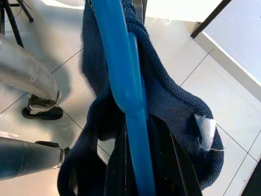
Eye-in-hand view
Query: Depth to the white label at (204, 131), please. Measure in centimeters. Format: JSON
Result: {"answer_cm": 9.3}
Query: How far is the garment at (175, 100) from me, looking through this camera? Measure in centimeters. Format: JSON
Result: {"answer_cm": 9.4}
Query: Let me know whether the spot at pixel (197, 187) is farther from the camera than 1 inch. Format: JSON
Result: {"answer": true}
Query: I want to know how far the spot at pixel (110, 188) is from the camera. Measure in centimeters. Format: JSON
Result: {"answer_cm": 6.4}
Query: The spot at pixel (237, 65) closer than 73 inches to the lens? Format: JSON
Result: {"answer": true}
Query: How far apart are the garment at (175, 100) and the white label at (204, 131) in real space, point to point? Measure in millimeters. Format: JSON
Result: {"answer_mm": 20}
